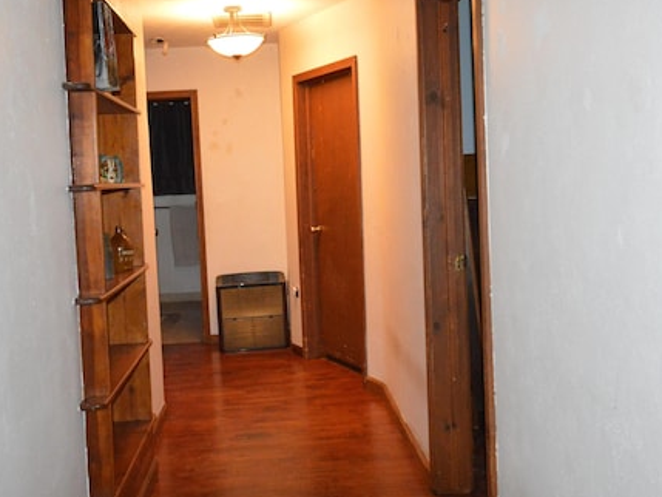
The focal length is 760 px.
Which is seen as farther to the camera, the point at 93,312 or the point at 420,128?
the point at 420,128

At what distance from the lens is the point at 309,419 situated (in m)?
4.11

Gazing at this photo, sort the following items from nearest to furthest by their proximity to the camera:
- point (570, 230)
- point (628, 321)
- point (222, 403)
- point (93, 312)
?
1. point (628, 321)
2. point (570, 230)
3. point (93, 312)
4. point (222, 403)

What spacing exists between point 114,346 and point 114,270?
1.31 feet

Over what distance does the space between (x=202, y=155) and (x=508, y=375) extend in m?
4.34

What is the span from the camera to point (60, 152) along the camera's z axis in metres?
2.39

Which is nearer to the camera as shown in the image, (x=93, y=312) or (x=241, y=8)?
(x=93, y=312)

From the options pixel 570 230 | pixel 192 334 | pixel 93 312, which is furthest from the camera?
pixel 192 334

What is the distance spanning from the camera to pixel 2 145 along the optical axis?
182 cm

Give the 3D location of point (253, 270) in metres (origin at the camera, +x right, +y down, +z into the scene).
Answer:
(-0.62, 0.18, 6.12)

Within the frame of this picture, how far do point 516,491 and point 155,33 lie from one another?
426 cm

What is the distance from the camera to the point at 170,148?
23.3 feet

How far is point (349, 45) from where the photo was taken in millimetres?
4595

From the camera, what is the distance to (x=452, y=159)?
9.73ft

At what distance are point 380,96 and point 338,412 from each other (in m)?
1.73

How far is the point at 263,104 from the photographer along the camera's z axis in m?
5.97

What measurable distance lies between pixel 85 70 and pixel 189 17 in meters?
2.55

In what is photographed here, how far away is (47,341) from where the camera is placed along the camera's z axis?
2169 millimetres

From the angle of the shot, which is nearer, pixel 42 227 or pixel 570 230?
pixel 570 230

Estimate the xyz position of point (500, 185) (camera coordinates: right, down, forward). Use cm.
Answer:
(46, -17, 203)

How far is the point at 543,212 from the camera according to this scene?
1.70 metres

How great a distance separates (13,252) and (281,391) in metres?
2.96

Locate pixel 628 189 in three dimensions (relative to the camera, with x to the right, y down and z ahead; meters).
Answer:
(0.49, -0.10, 1.25)
